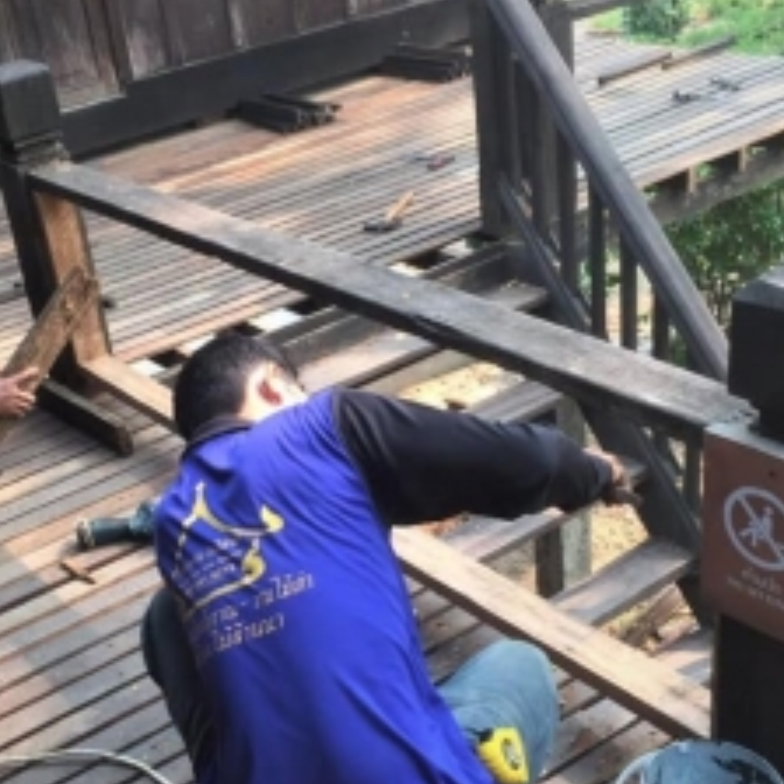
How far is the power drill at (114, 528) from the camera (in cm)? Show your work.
Edges: (74, 531), (155, 522)
Actual span ≈ 24.5 cm
Apparent span = √((155 - 74)² + (531 - 522)²) = 81 px
Focal length ≈ 1280 px
Distance = focal length × actual span / apparent span = 1280 × 24.5 / 81 = 387.2 cm
